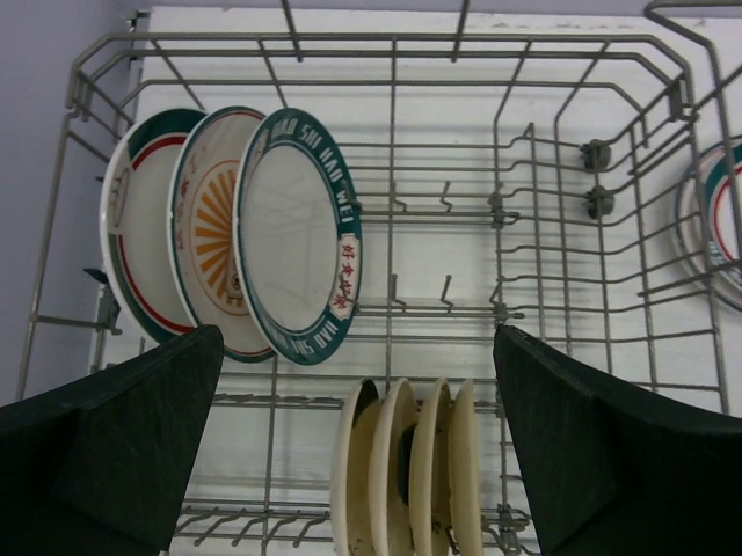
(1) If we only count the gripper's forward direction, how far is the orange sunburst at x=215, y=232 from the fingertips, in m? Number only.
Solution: 0.156
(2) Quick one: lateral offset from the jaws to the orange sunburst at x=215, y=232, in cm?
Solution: left by 11.0
